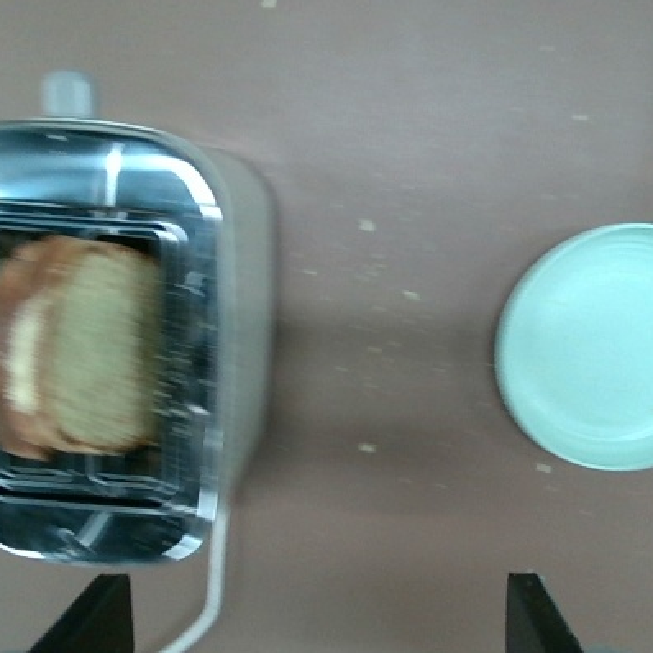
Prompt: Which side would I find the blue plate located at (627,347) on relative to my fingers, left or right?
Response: right

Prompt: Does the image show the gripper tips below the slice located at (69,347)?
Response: yes

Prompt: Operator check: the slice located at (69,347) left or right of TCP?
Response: left

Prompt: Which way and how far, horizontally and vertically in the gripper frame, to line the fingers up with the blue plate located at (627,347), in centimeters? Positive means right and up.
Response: 23, 3

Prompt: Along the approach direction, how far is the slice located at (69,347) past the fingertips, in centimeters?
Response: 13

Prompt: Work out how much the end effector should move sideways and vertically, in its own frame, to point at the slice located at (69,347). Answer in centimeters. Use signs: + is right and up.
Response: -12, 5

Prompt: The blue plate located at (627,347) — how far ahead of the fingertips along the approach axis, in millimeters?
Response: 353

